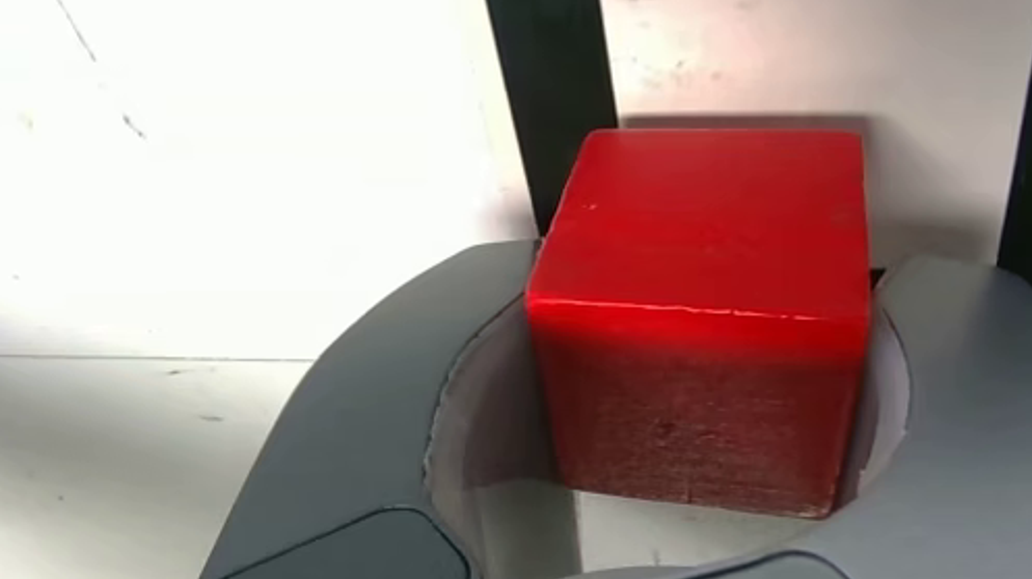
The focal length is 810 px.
the red cube camera range ... 9.5 centimeters
the red cube grasp width ... 4.0 centimeters
